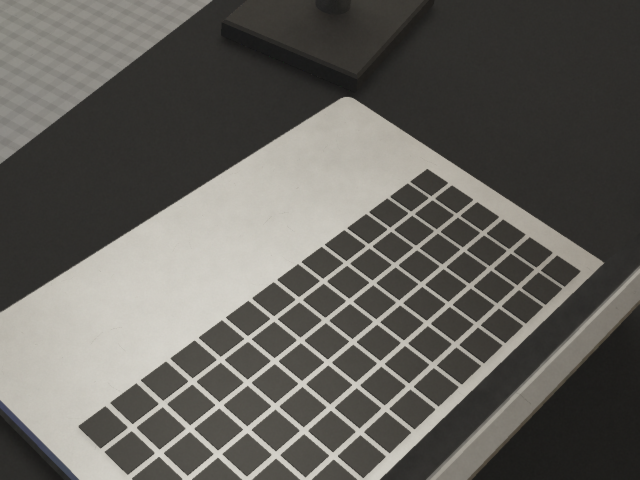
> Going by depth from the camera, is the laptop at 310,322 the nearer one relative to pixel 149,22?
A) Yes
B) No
A
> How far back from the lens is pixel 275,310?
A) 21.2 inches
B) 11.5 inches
A
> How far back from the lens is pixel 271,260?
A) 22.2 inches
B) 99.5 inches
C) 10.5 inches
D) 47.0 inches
A
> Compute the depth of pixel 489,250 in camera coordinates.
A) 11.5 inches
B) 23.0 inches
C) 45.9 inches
B
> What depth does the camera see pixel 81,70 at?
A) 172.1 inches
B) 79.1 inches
B
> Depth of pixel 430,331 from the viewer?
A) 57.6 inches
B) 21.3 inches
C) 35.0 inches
B
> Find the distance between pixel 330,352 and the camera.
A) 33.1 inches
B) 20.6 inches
B
